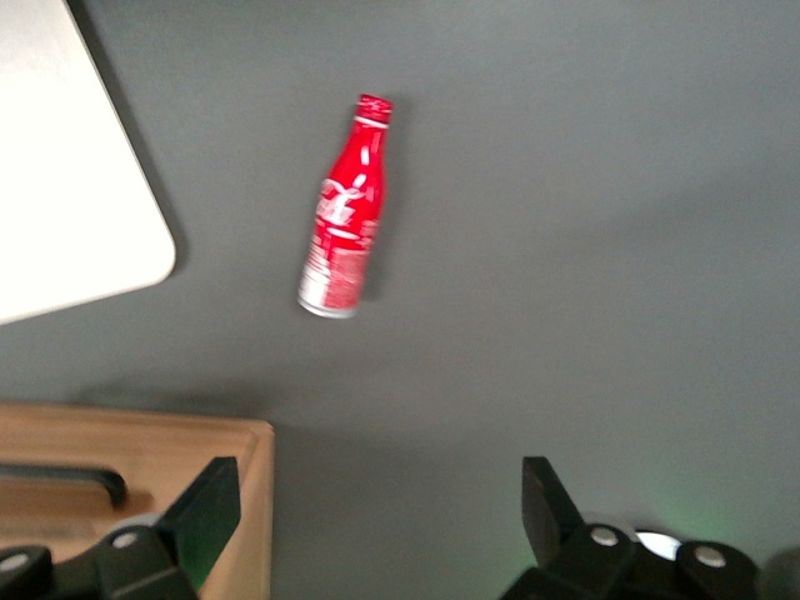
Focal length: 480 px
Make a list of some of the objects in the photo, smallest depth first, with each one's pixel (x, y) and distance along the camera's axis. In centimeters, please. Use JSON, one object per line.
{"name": "red coca-cola bottle", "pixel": [351, 198], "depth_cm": 38.7}
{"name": "white board", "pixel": [81, 221], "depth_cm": 42.4}
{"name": "wooden box", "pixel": [158, 456], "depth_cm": 44.3}

